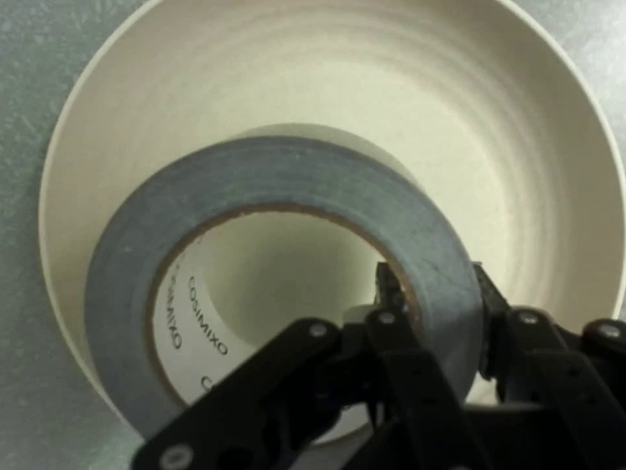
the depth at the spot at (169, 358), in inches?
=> 6.4 inches
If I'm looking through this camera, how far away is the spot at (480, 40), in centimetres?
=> 19.3 centimetres
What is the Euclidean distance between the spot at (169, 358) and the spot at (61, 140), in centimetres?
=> 10.7 centimetres
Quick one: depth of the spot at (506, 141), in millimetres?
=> 207 millimetres
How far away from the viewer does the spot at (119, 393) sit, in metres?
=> 0.152 metres
